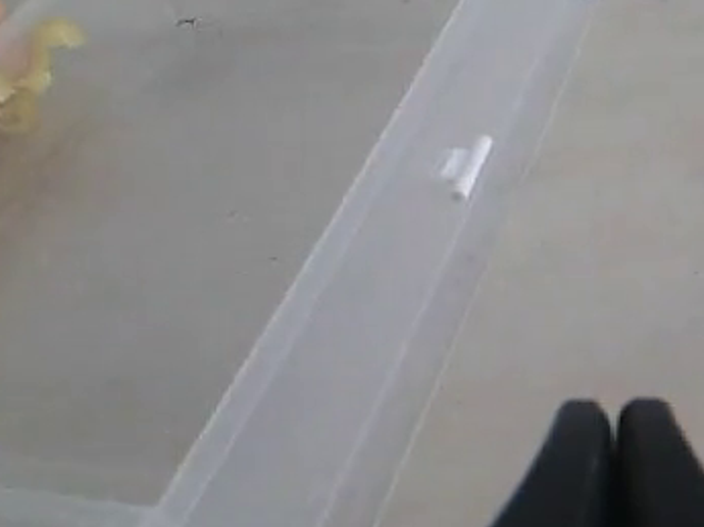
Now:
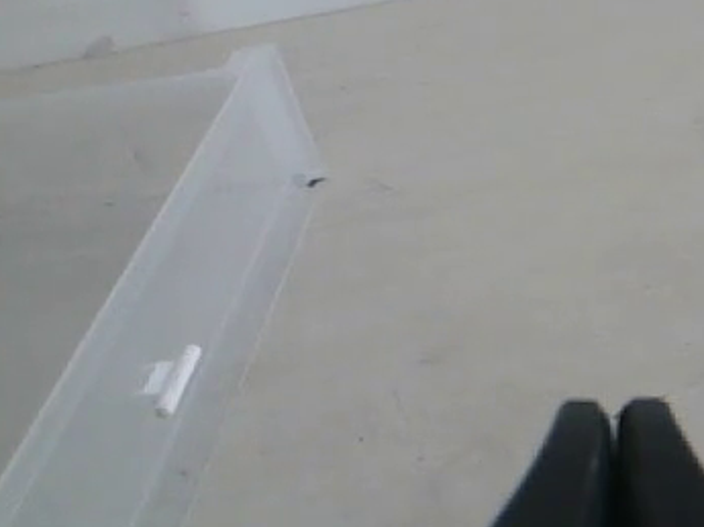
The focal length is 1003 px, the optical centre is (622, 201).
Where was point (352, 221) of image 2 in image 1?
[630, 32]
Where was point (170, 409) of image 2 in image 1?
[464, 193]
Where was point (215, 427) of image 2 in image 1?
[500, 218]
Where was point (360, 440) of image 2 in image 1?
[635, 246]
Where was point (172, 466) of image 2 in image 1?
[462, 249]
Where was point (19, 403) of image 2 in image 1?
[329, 178]
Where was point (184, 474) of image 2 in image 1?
[473, 258]
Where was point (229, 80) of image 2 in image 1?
out of view
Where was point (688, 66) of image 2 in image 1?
out of view
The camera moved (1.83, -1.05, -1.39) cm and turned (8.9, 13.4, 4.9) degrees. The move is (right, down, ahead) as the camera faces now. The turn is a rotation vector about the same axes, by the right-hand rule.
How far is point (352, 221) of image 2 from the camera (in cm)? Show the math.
In image 1: (630, 32)
Lens distortion: small
Corrected for the turn = (630, 32) rotated by (-8.9, -13.4, -4.9) degrees = (385, 198)
Disparity in x = 385 - 352 = 33 px
Pixels from centre = 385 - 622 = -237 px
Depth = (focal length * move right - pixels from centre * move ahead) / disparity = (1003 * 1.83 - (-237) * (-1.39)) / 33 = (1835.49 - 329.43) / 33 = 1506.06 / 33 = 45.6 cm
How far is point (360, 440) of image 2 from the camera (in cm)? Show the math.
In image 1: (635, 246)
Lens distortion: small
Corrected for the turn = (635, 246) rotated by (-8.9, -13.4, -4.9) degrees = (405, 417)
Disparity in x = 405 - 360 = 45 px
Pixels from centre = 405 - 622 = -217 px
Depth = (focal length * move right - pixels from centre * move ahead) / disparity = (1003 * 1.83 - (-217) * (-1.39)) / 45 = (1835.49 - 301.63) / 45 = 1533.86 / 45 = 34.1 cm
